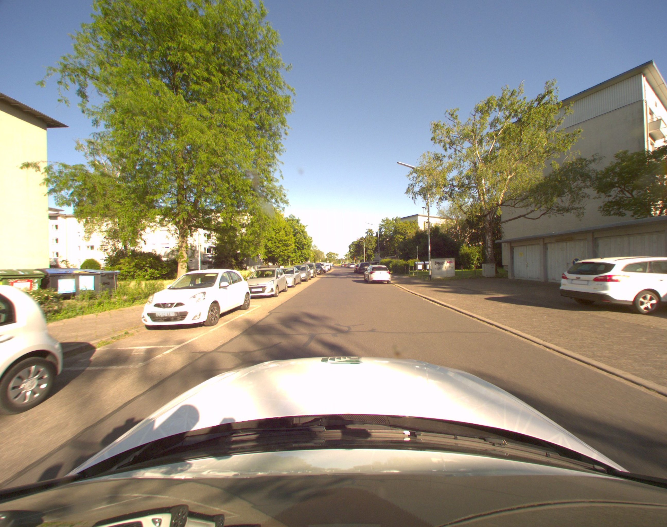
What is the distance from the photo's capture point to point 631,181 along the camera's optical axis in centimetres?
1742

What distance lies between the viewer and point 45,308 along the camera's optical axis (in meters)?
3.13

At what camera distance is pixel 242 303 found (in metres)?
8.84

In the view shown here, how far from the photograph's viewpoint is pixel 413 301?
9869 millimetres

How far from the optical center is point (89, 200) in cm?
1967

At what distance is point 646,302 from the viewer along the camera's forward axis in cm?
659

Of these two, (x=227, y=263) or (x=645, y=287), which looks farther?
(x=227, y=263)

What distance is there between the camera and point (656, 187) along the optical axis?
15.8 meters

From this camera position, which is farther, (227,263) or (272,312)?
(227,263)

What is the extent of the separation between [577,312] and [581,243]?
8.09m

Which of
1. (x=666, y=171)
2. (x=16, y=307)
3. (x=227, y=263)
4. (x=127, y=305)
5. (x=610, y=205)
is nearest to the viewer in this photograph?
(x=16, y=307)

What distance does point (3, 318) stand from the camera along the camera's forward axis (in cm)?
269

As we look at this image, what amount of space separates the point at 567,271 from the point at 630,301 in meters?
1.63

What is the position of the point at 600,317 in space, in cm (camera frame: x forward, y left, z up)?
(632, -665, -139)

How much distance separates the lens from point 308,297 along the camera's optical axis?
11561mm

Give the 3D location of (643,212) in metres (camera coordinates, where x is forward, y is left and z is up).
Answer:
(16.98, -20.75, 3.36)

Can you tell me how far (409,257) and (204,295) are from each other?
136ft

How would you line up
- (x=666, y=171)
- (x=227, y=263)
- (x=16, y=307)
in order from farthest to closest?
(x=227, y=263), (x=666, y=171), (x=16, y=307)

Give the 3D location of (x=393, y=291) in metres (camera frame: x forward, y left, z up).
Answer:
(13.74, -3.06, -1.61)

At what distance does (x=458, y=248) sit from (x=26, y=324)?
43.7 metres

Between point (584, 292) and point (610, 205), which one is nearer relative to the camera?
point (584, 292)

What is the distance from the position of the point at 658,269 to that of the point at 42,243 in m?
33.7

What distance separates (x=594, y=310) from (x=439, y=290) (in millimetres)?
6594
